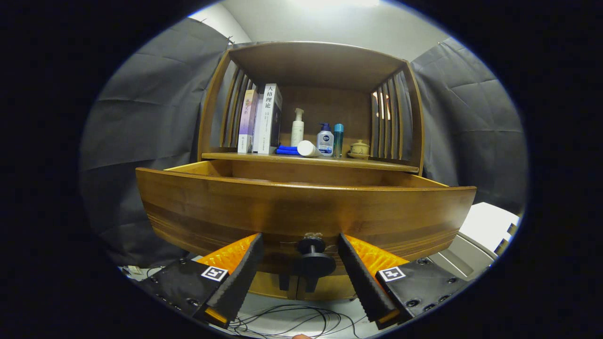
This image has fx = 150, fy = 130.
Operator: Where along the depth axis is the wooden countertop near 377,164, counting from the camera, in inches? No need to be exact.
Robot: Maybe 12 in.
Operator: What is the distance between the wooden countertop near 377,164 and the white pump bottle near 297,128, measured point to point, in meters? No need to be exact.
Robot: It comes to 0.33 m.
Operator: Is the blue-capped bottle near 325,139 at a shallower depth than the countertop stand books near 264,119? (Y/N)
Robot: N
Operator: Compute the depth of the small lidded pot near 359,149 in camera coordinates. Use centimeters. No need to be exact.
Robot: I'd say 56 cm.
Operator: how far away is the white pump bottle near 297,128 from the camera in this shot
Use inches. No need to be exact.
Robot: 21 in from the camera.
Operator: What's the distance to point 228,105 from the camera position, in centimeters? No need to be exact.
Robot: I'd estimate 39 cm.
